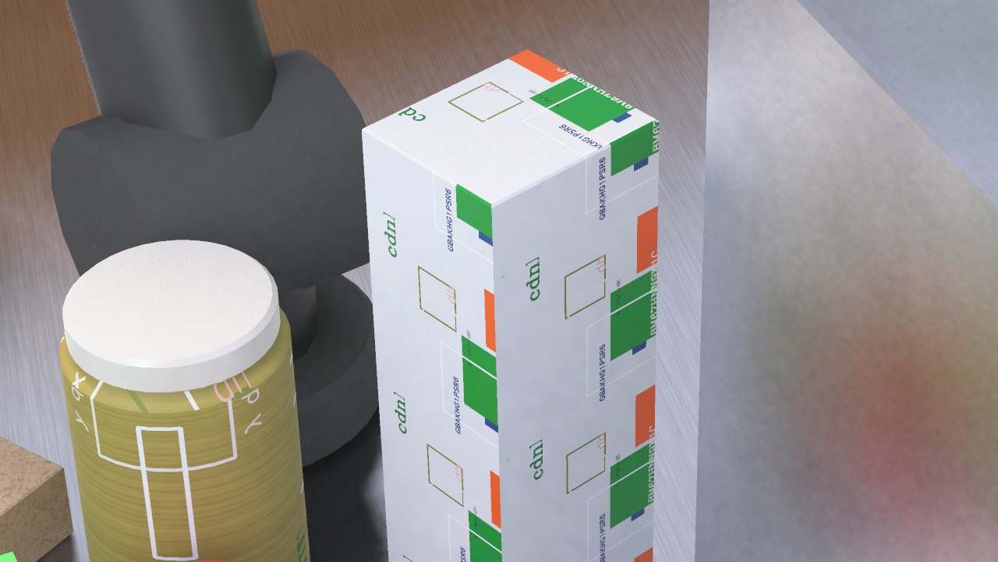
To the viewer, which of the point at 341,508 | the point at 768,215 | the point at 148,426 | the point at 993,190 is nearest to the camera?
the point at 993,190

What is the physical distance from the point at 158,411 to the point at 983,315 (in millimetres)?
385

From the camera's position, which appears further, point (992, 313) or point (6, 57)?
point (6, 57)

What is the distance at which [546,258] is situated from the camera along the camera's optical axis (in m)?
0.888

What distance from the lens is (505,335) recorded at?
89.1cm

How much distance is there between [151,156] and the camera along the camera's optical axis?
103.4cm

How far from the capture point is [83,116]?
133.6cm

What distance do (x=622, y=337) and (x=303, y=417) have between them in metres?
0.197

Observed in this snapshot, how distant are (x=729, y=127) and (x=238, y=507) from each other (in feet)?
0.954

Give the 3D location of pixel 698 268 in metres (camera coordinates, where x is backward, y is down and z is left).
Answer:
(-1.216, -0.006, -0.092)

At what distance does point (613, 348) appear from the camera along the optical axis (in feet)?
3.072

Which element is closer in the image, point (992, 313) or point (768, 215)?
point (992, 313)

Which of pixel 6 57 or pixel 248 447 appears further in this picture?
pixel 6 57

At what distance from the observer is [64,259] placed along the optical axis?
1234 millimetres

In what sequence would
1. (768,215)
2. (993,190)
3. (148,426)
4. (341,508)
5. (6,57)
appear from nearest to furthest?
(993,190) → (768,215) → (148,426) → (341,508) → (6,57)

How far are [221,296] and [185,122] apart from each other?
0.326 feet

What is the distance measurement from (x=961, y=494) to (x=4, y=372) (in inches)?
23.03

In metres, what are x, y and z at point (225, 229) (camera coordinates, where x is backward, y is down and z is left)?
(-1.038, -0.020, 0.107)

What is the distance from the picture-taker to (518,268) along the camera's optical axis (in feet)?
2.888

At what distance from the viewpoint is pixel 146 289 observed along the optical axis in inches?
38.48

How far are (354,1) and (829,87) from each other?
0.744 m

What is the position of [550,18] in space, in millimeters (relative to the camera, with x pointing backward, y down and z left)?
(-1406, -140, -27)

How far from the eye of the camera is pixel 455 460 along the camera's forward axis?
3.088 feet
